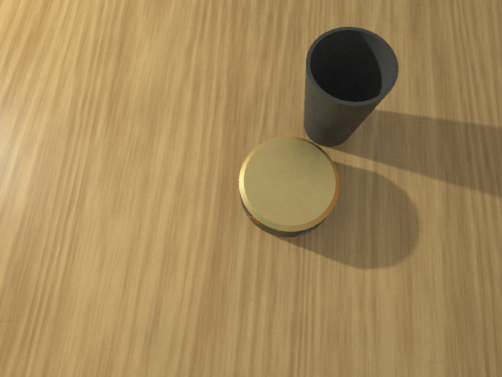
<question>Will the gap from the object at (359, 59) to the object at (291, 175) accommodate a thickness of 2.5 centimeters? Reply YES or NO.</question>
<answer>NO</answer>
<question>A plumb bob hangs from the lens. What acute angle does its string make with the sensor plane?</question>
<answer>approx. 72 degrees</answer>
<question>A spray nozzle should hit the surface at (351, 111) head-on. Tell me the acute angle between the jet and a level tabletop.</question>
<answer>approx. 6 degrees</answer>
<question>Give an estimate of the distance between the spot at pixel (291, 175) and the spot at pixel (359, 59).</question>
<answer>approx. 11.1 centimeters</answer>
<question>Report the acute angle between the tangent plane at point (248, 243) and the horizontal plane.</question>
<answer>approx. 0 degrees</answer>
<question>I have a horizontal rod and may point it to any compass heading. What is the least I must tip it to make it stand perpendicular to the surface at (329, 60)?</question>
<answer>approx. 6 degrees</answer>
